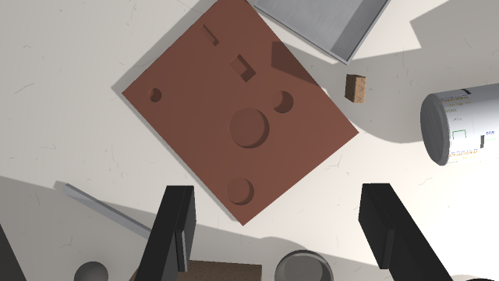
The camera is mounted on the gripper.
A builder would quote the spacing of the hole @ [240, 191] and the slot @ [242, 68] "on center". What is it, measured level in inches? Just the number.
6
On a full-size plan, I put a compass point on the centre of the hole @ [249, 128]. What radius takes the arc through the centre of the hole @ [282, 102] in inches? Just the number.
2
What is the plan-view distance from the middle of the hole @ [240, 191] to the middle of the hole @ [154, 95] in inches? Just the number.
6
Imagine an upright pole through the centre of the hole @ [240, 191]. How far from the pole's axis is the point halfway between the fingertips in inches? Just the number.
5
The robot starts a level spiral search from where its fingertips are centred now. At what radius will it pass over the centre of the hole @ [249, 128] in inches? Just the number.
2
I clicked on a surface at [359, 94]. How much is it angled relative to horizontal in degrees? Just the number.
1
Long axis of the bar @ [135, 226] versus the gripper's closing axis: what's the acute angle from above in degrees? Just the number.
29
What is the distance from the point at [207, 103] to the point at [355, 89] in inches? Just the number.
6
